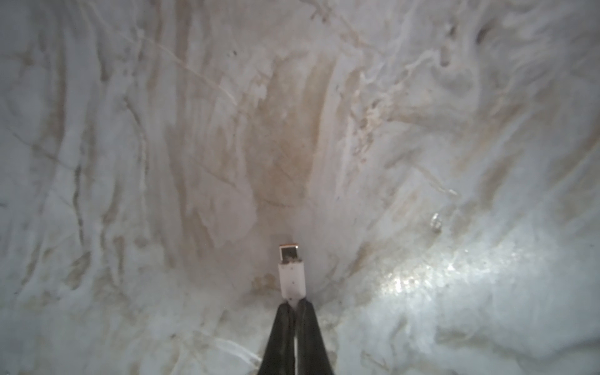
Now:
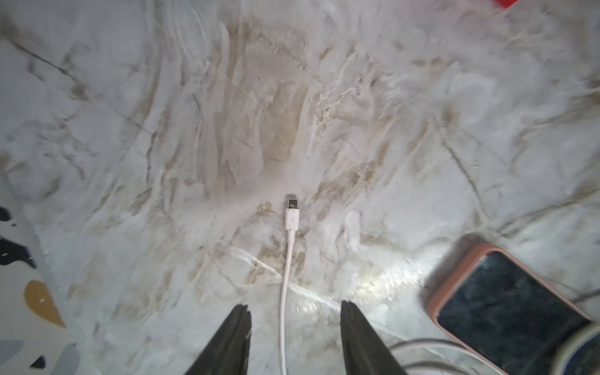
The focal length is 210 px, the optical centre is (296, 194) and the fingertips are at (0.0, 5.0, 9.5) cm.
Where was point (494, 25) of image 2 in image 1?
out of view
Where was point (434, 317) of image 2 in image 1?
out of view
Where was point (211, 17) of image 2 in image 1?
out of view
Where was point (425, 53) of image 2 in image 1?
out of view
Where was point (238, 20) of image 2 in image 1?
out of view
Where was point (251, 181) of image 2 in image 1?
[239, 241]
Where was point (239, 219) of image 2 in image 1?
[225, 300]
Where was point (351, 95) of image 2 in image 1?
[428, 68]
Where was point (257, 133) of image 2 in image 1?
[242, 159]
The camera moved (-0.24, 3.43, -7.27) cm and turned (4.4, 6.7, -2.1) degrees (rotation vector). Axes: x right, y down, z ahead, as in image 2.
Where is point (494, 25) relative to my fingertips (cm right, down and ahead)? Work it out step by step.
Match in image 1: out of view, so can't triangulate
Estimated depth: about 14.3 cm
Right of the camera: about 13.5 cm
Down from the camera: about -10.8 cm
From the fingertips = (right, down, depth) - fingertips = (13.5, -10.8, 14.3) - (0.0, 5.0, 9.5) = (13.5, -15.8, 4.8) cm
Would closing now pinch that exact spot? no
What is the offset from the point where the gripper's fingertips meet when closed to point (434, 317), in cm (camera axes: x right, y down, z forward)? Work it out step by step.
Match in image 1: out of view, so can't triangulate
Estimated depth: about 16.3 cm
Right of the camera: about 10.8 cm
Down from the camera: about 8.8 cm
From the fingertips = (right, down, depth) - fingertips = (10.8, 8.8, 16.3) - (0.0, 5.0, 9.5) = (10.8, 3.8, 6.8) cm
Would closing now pinch that exact spot? no
